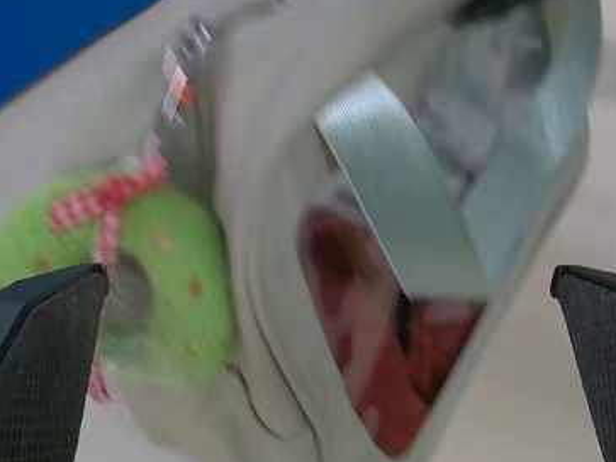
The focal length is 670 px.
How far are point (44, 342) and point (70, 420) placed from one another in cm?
1.3

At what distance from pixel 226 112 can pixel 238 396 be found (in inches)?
2.89

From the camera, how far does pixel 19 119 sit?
0.427m

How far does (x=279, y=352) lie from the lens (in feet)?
0.535

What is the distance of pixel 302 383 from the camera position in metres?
0.172

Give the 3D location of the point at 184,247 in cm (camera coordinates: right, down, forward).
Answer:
(-2.8, 0.4, 15.0)

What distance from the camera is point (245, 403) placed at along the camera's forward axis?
0.578 ft

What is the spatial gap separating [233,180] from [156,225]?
20 millimetres

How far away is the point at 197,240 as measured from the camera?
0.497ft

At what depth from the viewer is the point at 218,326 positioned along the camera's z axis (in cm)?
15.3

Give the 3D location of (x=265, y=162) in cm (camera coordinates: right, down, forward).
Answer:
(-0.9, -1.5, 14.8)

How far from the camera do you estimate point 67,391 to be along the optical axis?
0.266ft

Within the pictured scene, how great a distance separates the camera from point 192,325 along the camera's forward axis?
15.0 centimetres

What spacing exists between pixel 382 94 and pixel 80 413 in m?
0.104
